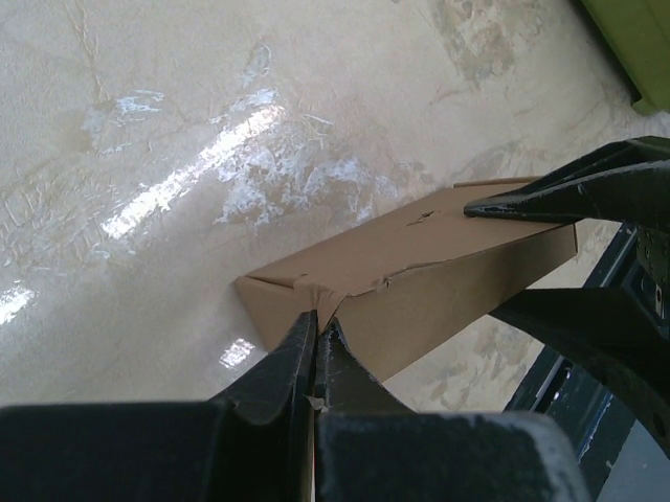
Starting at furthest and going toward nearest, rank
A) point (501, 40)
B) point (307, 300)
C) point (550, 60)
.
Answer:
1. point (550, 60)
2. point (501, 40)
3. point (307, 300)

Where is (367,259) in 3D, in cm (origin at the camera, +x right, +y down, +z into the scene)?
(1.2, 0.3, 19.1)

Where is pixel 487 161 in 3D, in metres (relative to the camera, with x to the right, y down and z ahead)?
(0.123, -0.078, 0.344)

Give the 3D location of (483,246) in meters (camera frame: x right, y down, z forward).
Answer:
(0.063, -0.004, 0.180)

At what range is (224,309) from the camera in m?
0.240

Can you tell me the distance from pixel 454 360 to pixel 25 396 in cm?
27.3

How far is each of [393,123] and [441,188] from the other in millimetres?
63

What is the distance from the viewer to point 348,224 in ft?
0.919

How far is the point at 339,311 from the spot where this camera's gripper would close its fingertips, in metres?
0.010

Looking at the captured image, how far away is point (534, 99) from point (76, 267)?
38.6 cm

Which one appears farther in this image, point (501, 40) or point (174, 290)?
point (501, 40)

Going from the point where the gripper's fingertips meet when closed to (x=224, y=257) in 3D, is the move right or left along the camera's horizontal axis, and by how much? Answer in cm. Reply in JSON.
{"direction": "left", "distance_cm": 6.1}

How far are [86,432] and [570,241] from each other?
262 mm

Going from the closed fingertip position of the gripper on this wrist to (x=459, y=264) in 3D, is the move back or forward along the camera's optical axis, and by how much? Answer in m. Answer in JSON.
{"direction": "forward", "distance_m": 0.035}

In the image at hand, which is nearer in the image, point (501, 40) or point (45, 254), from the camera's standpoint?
point (45, 254)

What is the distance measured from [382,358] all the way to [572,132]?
350mm

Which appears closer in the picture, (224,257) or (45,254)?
(45,254)

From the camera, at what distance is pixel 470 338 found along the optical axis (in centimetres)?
32.9

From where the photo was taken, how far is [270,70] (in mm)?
257

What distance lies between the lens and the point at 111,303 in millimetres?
213

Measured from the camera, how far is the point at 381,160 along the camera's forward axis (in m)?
0.294

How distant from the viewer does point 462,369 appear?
32.4 cm

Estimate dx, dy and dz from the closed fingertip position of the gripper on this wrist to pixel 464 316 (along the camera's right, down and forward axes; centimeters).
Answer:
(6.7, 0.6, 4.9)

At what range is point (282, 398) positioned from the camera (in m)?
0.075

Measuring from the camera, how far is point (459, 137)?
329 millimetres

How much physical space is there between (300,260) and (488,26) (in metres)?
0.278

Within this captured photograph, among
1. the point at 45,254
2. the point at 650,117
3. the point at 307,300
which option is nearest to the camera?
the point at 307,300
